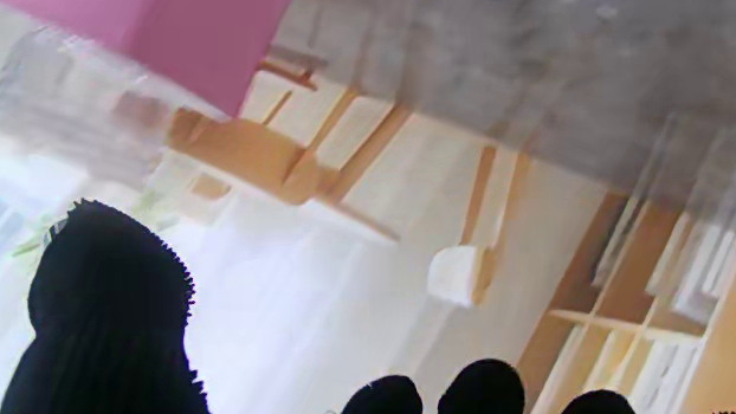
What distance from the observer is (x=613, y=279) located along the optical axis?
46.6cm

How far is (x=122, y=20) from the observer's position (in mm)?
168

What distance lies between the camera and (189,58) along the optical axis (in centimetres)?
18.5

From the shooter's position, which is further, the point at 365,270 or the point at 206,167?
the point at 206,167

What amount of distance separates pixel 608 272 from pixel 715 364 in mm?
98

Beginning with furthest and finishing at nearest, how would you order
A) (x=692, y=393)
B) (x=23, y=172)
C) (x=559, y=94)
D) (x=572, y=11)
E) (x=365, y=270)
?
1. (x=23, y=172)
2. (x=365, y=270)
3. (x=692, y=393)
4. (x=559, y=94)
5. (x=572, y=11)

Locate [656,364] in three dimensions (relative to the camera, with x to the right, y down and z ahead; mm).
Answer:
(203, 110, 429)

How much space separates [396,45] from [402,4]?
0.07m

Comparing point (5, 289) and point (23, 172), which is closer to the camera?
point (5, 289)

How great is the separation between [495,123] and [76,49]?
0.35 meters

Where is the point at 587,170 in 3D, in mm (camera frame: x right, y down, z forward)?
(169, -27, 488)

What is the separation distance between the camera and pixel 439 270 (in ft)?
1.66

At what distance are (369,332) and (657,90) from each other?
28.3cm

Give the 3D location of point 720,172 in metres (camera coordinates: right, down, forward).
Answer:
(0.202, -0.020, 0.356)

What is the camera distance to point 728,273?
447mm

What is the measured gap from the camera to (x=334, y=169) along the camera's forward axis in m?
0.57

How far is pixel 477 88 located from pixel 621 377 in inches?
8.77

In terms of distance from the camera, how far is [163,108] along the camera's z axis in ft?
0.65

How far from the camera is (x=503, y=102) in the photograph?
16.83 inches

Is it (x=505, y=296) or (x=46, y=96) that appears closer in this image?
(x=46, y=96)

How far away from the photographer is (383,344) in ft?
1.60

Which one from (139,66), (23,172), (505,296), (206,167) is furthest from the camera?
(23,172)

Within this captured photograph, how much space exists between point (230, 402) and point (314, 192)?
18.6cm
